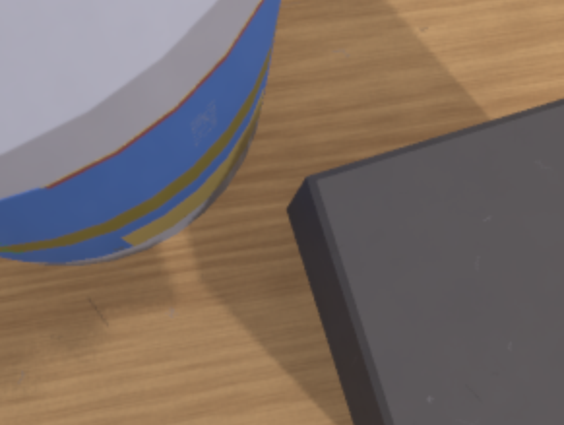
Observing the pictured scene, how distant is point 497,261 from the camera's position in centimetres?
11.7

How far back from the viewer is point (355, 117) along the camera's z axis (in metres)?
0.16

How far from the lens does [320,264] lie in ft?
0.43

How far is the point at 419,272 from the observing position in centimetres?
11.6

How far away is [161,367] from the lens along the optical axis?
15.6 centimetres

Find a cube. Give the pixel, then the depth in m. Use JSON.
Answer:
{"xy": [497, 295], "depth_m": 0.116}

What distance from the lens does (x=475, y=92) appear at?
164 millimetres
